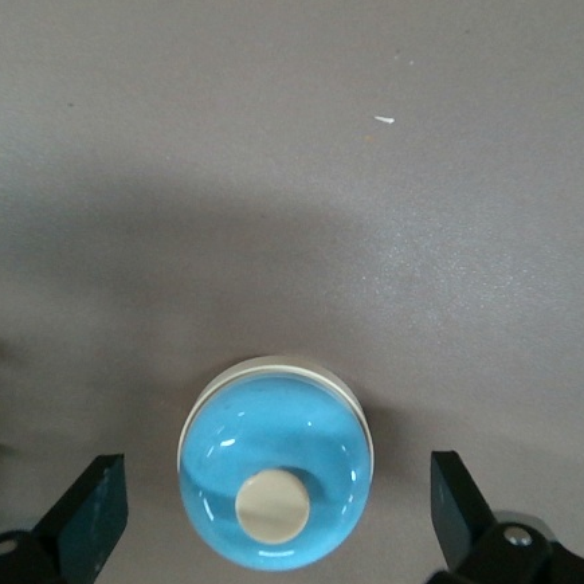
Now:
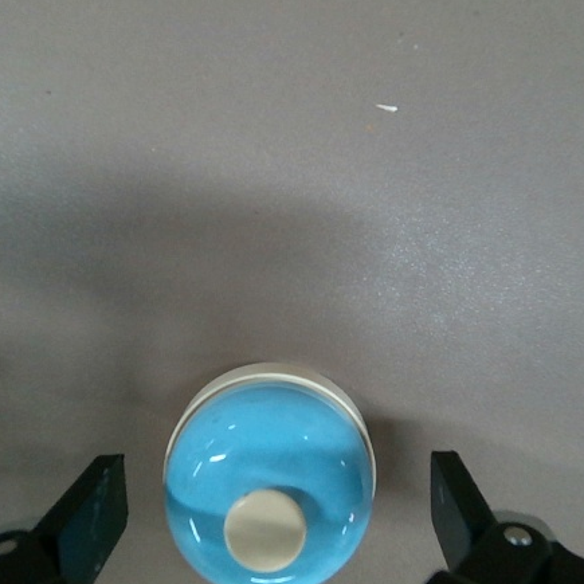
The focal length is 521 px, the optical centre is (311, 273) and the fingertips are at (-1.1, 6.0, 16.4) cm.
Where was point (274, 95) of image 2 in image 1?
[280, 108]
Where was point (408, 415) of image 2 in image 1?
[404, 404]
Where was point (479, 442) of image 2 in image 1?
[470, 430]
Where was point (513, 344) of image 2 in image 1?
[501, 339]
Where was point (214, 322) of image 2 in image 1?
[223, 318]
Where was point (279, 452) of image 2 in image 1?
[284, 437]
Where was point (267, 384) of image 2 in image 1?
[273, 375]
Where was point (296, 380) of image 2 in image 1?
[299, 371]
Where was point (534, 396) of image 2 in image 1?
[521, 387]
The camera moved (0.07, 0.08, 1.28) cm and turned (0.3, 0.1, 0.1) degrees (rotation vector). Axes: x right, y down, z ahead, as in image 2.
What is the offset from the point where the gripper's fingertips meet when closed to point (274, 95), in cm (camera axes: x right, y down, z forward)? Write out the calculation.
Match in image 1: (280, 108)
Lens distortion: small
With the camera's turn undone = (280, 108) rotated by (-0.3, -0.1, -0.1) degrees = (279, 111)
Disparity in y = 111 - 95 = 16 px
Pixels from centre = 111 - 273 = -162 px
Depth = (focal length · move down - pixels from centre · move ahead) / disparity = (521 · 0.08 - (-162) · 1.28) / 16 = (41.68 - (-207.36)) / 16 = 249.04 / 16 = 15.6 cm
Right of the camera = (x - centre x) · depth / focal length = (274 - 311) · 15.6 / 521 = -1.1 cm
Down from the camera = (y - centre y) · depth / focal length = (95 - 273) · 15.6 / 521 = -5.3 cm
Offset = (right, down, depth) - fingertips = (-1.1, -5.3, 15.6) - (-1.1, 6.0, 16.4) = (0.0, -11.3, -0.8) cm
Between the fingers? no
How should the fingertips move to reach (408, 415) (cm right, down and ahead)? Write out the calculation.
Match in image 1: (404, 404)
Lens distortion: small
With the camera's turn undone = (404, 404) rotated by (-0.3, -0.1, -0.1) degrees = (403, 407)
Disparity in y = 407 - 415 = -8 px, too small to triangulate
Depth by eye ≈ 16.7 cm
Right of the camera = (x - centre x) · depth / focal length = (408 - 311) · 16.7 / 521 = 3.1 cm
Down from the camera = (y - centre y) · depth / focal length = (415 - 273) · 16.7 / 521 = 4.6 cm
Offset = (right, down, depth) - fingertips = (3.1, 4.6, 16.7) - (-1.1, 6.0, 16.4) = (4.2, -1.4, 0.3) cm
Between the fingers? maybe
